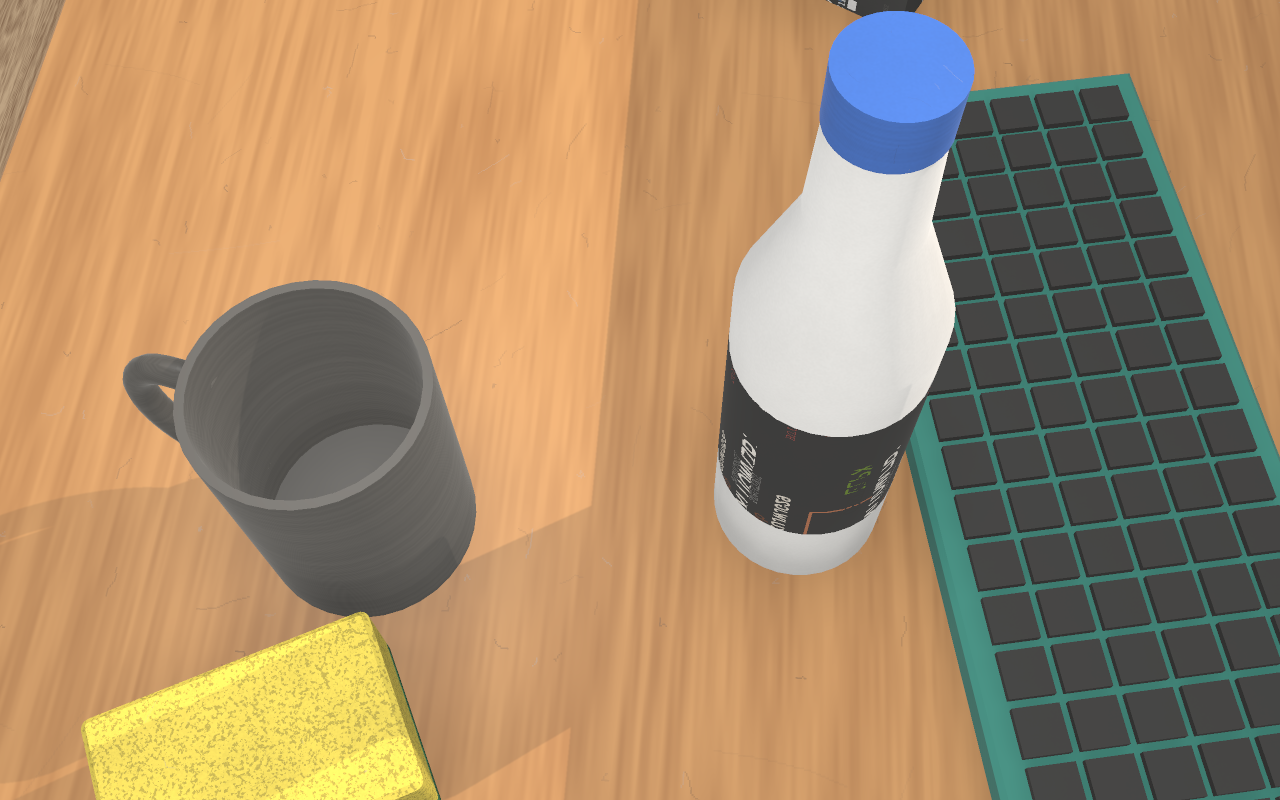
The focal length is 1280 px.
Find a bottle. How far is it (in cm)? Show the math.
Pixel: (843, 304)
Opposite edges: (748, 252), (951, 333)
Apparent size = √((951 - 748)² + (333 - 252)²) = 219 px
Real size ≈ 5.7 cm
Distance from the camera = focal length × real size / apparent size = 1280 × 5.7 / 219 = 33.3 cm
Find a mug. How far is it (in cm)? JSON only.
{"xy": [318, 431], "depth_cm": 47.3}
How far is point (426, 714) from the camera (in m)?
0.437
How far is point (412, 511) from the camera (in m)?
0.398
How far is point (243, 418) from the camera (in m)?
0.427
